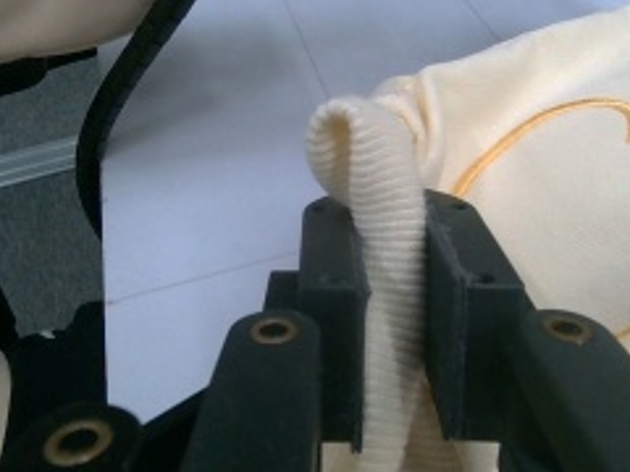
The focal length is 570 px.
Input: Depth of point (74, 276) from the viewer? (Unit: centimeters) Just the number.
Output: 101.1
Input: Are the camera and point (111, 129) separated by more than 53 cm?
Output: no
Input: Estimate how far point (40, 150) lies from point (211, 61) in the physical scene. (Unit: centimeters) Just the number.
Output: 102.8
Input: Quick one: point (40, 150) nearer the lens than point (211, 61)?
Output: no
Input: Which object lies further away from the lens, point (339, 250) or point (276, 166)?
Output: point (276, 166)
